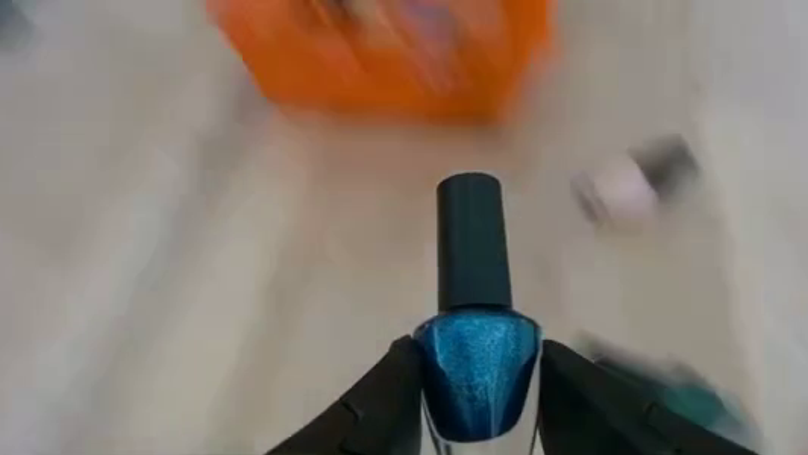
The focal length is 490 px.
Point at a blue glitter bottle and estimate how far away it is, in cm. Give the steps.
Pixel: (479, 340)
Edge pixels: (426, 321), (534, 321)
Size in the image = 534 - 426 = 108 px
Physical size: about 2.1 cm
Distance = focal length * physical size / size in the image = 490 * 2.1 / 108 = 9.5 cm
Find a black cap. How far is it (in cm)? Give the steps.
Pixel: (473, 251)
Edge pixels: (438, 242), (505, 239)
Size in the image = sqrt((505 - 438)^2 + (242 - 239)^2) = 67 px
Physical size: about 1.4 cm
Distance = focal length * physical size / size in the image = 490 * 1.4 / 67 = 10.2 cm
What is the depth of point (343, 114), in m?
0.252
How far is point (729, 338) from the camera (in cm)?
20.1
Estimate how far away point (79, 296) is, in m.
0.198
